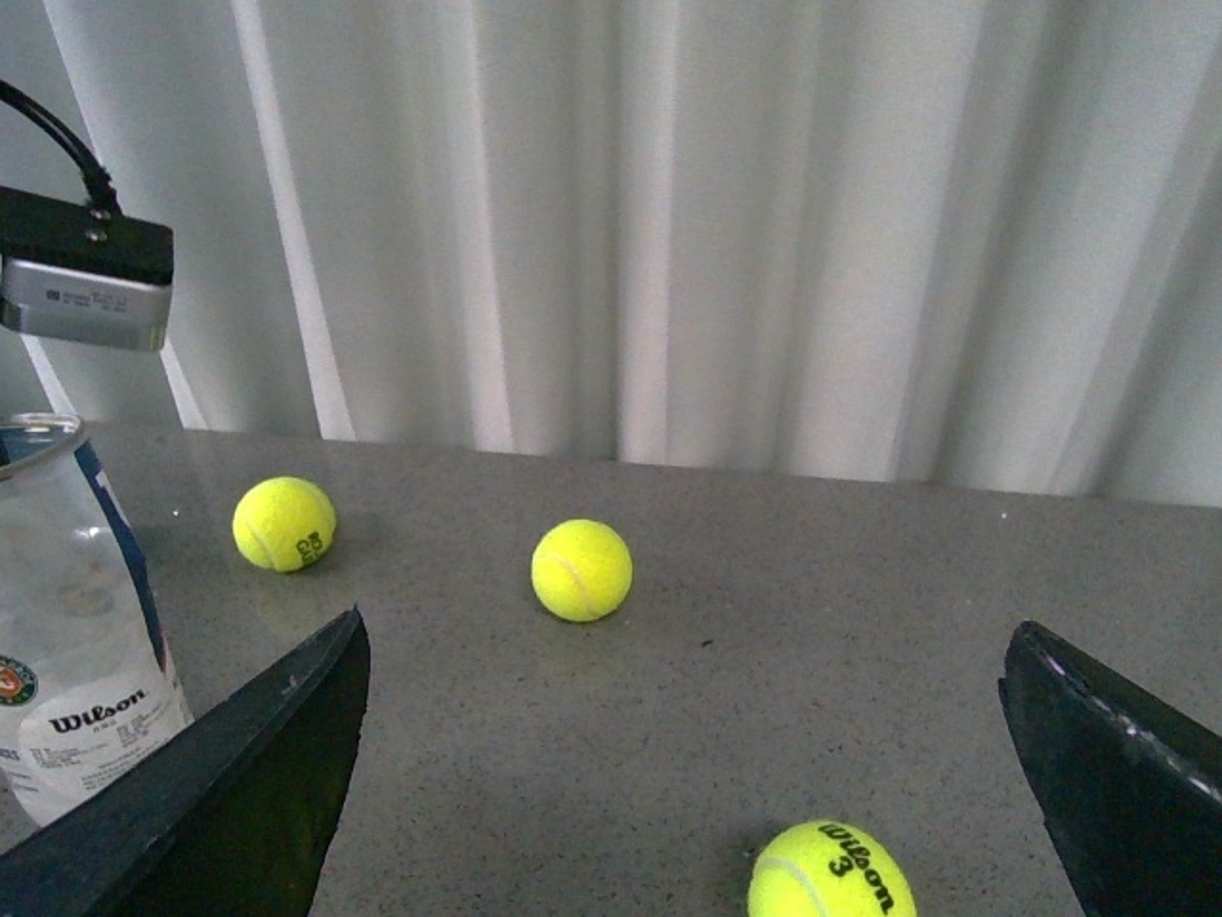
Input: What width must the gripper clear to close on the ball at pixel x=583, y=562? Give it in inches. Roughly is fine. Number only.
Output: 3
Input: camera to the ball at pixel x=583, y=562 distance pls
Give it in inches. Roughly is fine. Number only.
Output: 20
